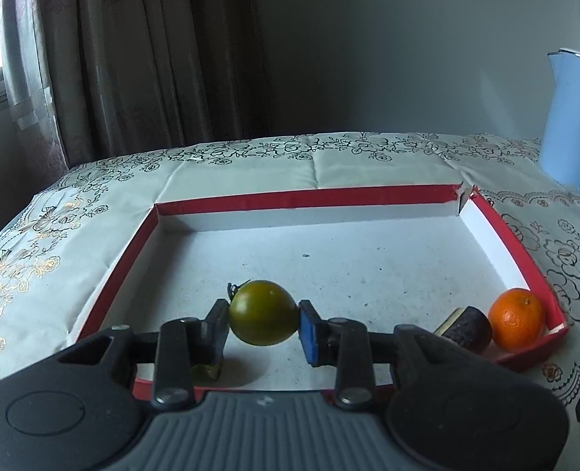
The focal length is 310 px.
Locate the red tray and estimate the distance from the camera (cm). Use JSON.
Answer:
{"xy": [118, 275], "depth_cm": 20.6}

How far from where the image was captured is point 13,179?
1.720ft

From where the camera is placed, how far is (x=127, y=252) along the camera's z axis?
0.733 feet

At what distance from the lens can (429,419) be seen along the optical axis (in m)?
0.050

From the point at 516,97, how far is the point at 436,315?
38.12 inches

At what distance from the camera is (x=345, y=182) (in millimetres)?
375

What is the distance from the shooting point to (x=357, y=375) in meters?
0.070

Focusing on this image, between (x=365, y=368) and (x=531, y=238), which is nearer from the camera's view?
(x=365, y=368)

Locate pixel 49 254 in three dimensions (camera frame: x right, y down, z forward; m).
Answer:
(-0.272, 0.023, 0.279)

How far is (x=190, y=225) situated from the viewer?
0.291m

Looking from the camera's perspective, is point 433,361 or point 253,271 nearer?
point 433,361

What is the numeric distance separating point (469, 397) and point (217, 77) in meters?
1.128

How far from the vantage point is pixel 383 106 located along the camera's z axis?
3.289 ft

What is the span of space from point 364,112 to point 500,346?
103.2 cm

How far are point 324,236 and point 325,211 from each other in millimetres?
27

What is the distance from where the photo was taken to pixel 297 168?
1.347 feet

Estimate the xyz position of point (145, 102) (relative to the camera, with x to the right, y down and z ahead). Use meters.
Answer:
(-0.358, -0.336, 0.675)

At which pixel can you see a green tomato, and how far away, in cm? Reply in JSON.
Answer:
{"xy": [263, 318], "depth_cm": 13.1}

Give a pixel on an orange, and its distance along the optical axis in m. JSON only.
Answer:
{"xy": [517, 318], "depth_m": 0.152}

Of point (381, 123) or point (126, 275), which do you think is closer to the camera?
point (126, 275)
